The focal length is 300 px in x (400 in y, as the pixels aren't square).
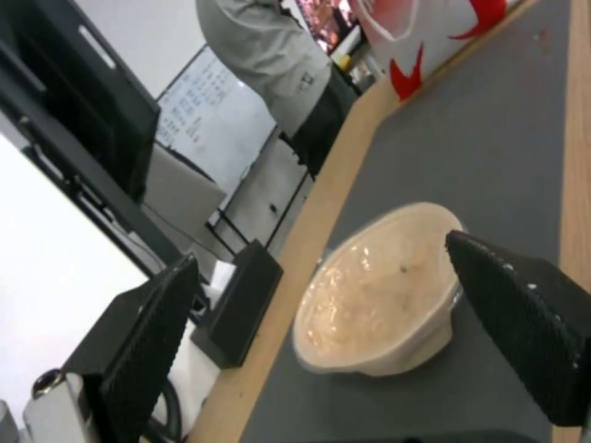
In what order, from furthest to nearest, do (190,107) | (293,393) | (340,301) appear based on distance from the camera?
(190,107) > (293,393) > (340,301)

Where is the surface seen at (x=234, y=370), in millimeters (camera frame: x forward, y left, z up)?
(624, 128, -226)

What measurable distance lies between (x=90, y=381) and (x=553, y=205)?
0.354m

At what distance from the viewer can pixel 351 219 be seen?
0.584 meters

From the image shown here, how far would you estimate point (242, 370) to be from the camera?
59.5 cm

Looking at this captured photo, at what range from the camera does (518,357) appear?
0.089m

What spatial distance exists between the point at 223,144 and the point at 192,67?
22.37 inches

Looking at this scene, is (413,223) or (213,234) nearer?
(413,223)

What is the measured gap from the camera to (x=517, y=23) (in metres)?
0.498

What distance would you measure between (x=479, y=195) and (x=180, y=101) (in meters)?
2.629

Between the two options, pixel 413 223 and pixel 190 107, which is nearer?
pixel 413 223

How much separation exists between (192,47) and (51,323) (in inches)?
109.22

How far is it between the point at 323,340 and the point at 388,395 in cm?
7.8

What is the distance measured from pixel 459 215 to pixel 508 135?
10.4cm

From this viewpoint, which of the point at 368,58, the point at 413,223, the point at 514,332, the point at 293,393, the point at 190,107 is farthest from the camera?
the point at 190,107

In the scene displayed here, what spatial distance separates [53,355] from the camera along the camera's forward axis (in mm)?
540

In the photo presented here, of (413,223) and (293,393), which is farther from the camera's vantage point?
(293,393)

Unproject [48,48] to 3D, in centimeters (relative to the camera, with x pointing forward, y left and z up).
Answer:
(66.3, 56.2, 30.5)

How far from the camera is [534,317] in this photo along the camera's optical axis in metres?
0.082

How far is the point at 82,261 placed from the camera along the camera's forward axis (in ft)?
1.922

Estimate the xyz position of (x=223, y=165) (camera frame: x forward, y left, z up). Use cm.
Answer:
(270.2, 65.6, 41.9)

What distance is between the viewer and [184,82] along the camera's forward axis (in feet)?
8.481

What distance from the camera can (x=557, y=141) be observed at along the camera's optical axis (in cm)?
30.8
